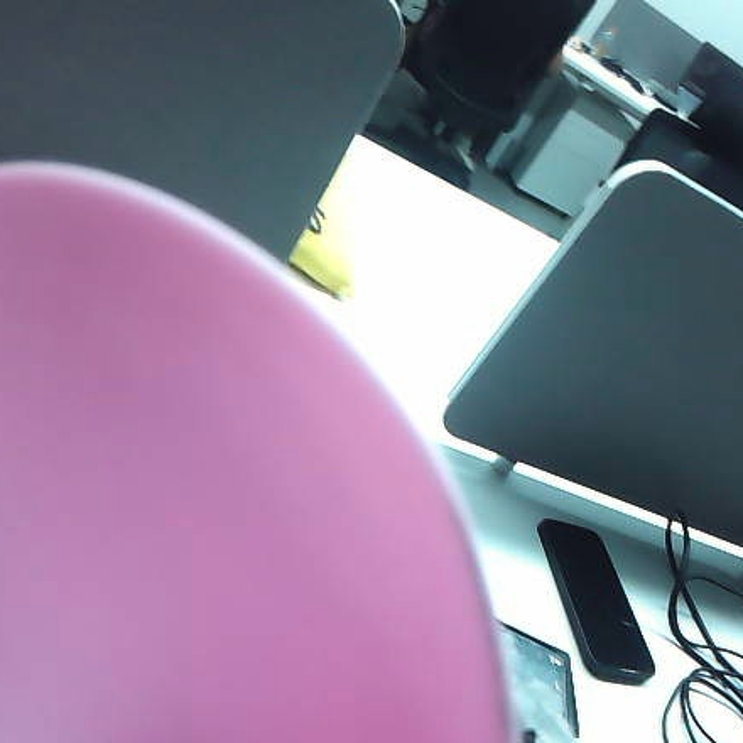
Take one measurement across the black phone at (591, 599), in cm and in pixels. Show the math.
True size ≈ 16.6 cm
Opposite edges: (559, 521), (627, 684)
Size in pixels = √((627 - 559)² + (684 - 521)²) = 177 px
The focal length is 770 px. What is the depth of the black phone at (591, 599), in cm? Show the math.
Distance from the camera = focal length · true size / size in pixels = 770 · 16.6 / 177 = 72.2 cm
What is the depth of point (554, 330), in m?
0.688
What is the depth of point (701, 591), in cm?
85.4
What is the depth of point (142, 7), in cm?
49.8
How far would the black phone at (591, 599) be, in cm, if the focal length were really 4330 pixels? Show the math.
Distance from the camera = focal length · true size / size in pixels = 4330 · 16.6 / 177 = 406.1 cm
